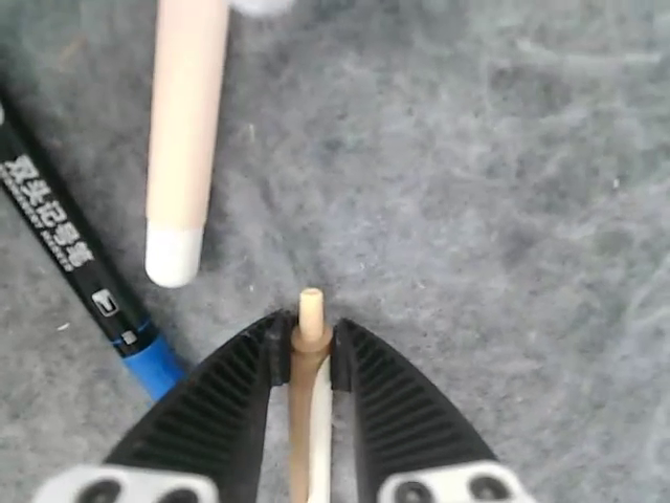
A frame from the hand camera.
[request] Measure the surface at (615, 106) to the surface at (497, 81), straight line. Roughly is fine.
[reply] 27 millimeters.
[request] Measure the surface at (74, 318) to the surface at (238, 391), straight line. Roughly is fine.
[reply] 49 millimeters.
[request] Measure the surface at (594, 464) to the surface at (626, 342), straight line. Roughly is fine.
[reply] 43 millimeters.
